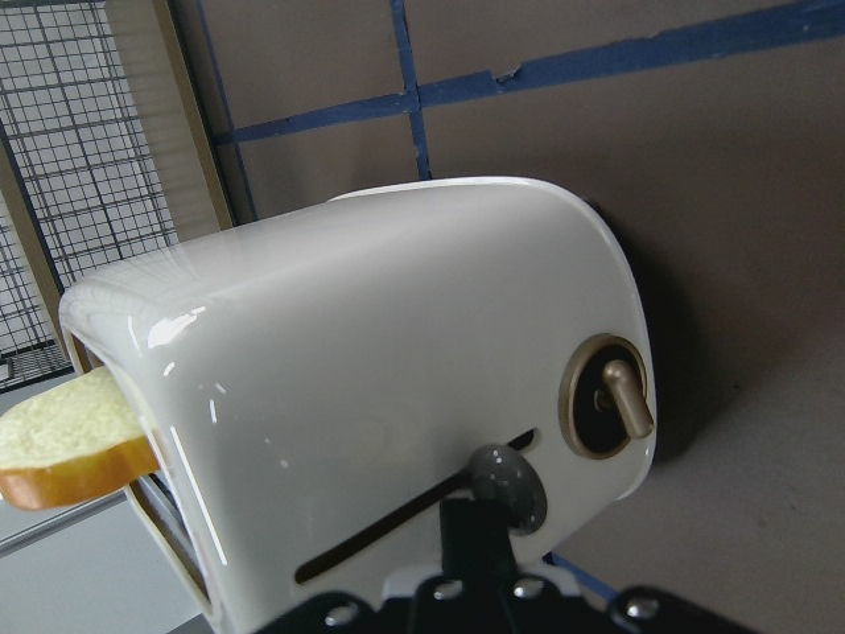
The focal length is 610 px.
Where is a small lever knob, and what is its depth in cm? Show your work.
Location: (621, 379)
Edges: (611, 360), (646, 434)
Span in pixels = sqrt((646 - 611)**2 + (434 - 360)**2) = 82 px
Real span ~ 2.6 cm
Distance = focal length * real span / span in pixels = 610 * 2.6 / 82 = 19.3 cm
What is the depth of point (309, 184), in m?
0.402
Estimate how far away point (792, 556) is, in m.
0.210
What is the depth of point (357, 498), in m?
0.151
